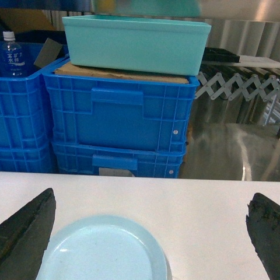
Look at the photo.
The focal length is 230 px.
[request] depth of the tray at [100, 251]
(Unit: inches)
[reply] 13.9 inches
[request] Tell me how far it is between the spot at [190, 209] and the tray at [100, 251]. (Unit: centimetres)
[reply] 19.1 centimetres
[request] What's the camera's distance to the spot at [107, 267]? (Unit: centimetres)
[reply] 33.2 centimetres
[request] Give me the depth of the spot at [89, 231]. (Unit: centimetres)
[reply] 38.4 centimetres
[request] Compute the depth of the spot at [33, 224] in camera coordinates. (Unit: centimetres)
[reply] 7.7 centimetres
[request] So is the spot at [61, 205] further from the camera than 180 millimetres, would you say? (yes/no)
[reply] yes
